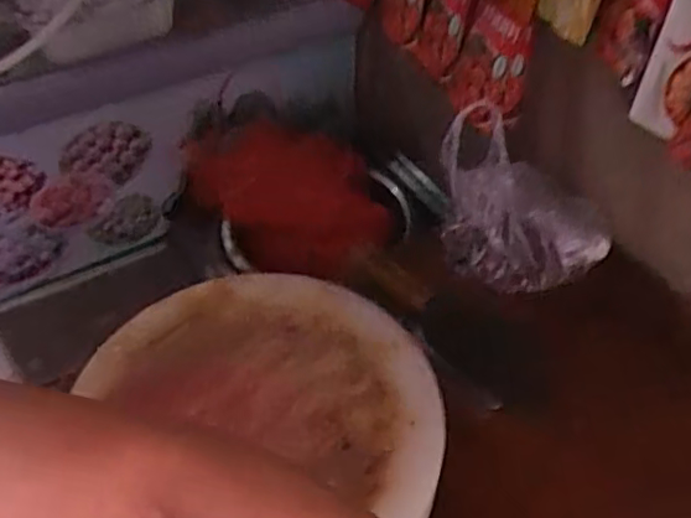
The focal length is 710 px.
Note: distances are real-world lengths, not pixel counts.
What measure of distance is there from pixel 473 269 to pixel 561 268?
12.2 centimetres

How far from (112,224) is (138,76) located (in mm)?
311

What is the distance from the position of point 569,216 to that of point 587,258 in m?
0.075

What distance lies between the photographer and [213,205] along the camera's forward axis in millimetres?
1497

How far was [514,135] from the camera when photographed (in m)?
1.341

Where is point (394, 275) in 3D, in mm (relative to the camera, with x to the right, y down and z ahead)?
(72, 25, 1053)

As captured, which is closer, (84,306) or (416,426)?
(416,426)

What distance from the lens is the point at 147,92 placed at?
4.611ft

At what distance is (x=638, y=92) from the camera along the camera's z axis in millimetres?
870

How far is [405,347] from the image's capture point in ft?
2.788

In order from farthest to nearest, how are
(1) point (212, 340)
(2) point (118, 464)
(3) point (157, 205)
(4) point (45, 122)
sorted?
1. (3) point (157, 205)
2. (4) point (45, 122)
3. (1) point (212, 340)
4. (2) point (118, 464)

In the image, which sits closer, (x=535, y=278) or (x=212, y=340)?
(x=212, y=340)

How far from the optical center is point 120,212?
1489 mm

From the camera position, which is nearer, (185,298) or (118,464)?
(118,464)

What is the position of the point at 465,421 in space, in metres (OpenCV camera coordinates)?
(0.154, 0.210, 0.920)

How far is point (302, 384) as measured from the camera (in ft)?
2.776

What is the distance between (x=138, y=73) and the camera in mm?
1398

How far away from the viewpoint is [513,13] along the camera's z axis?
1029mm

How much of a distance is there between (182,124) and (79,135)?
0.661 feet

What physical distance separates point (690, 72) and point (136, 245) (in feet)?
3.698

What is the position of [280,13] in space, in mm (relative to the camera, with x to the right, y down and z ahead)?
(-147, -555, 1612)

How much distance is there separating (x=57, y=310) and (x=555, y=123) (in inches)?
47.10

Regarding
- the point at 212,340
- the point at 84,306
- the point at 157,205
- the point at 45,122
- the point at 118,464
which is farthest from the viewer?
the point at 84,306
